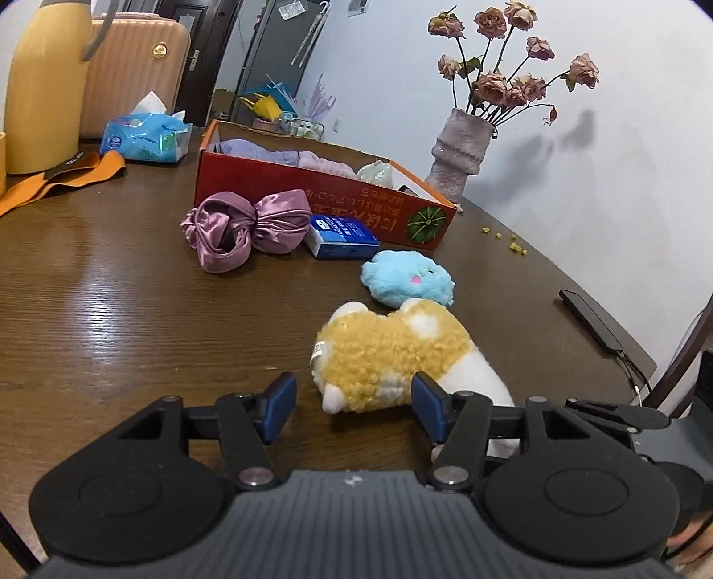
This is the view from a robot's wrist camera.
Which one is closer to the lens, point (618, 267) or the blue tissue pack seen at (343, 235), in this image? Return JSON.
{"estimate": "blue tissue pack seen at (343, 235)"}
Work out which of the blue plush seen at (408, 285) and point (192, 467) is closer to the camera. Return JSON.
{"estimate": "point (192, 467)"}
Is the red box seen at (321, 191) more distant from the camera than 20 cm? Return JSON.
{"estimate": true}
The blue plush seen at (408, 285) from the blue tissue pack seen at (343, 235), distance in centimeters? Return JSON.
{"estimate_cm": 9.0}
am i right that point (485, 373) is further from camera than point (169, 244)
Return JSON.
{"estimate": false}
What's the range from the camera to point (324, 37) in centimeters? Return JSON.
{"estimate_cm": 219.3}
